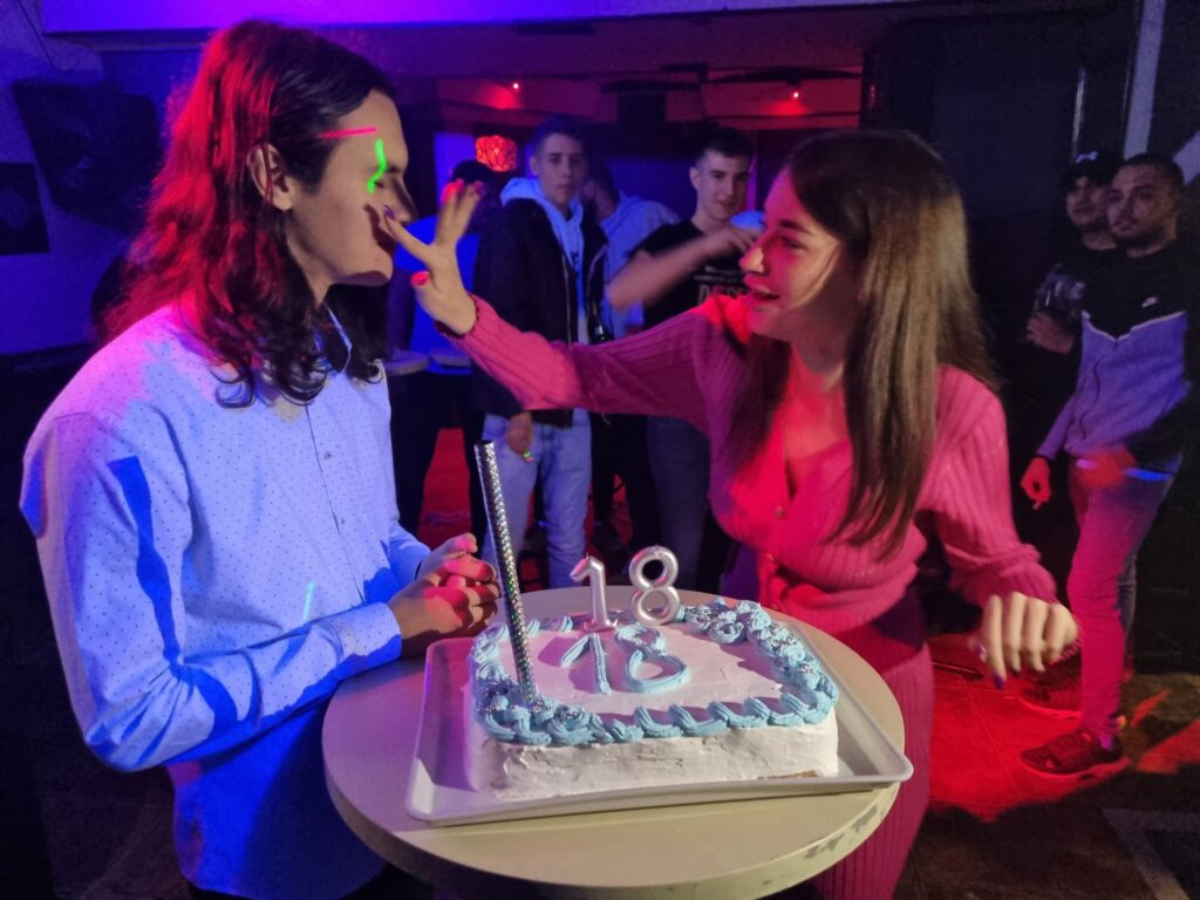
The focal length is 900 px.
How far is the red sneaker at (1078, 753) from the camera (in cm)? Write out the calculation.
Edge pixels: (1036, 772), (1118, 738)
Real size across the view ≈ 25.8 cm
Apparent size = √((1118 - 1036)² + (772 - 738)²) = 89 px
Depth = focal length × real size / apparent size = 900 × 25.8 / 89 = 260.9 cm
